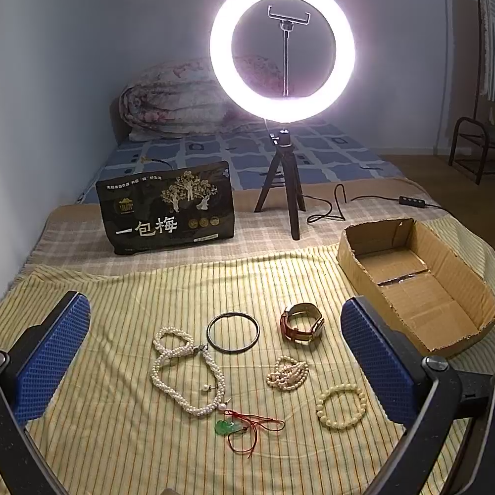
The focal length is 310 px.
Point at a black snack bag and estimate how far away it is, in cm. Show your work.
Pixel: (149, 211)
Edge pixels: (102, 218), (231, 199)
Span in the image = sqrt((231 - 102)^2 + (218 - 199)^2) = 130 px
True span: about 23.7 cm
Depth = focal length * true span / span in the image = 310 * 23.7 / 130 = 56.5 cm
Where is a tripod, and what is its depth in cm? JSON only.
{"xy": [284, 159], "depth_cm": 55.7}
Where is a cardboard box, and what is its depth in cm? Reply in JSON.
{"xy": [416, 282], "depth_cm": 40.9}
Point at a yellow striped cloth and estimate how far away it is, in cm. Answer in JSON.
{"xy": [116, 441], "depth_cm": 24.8}
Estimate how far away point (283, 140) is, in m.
0.55
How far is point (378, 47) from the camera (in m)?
1.55
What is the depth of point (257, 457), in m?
0.23
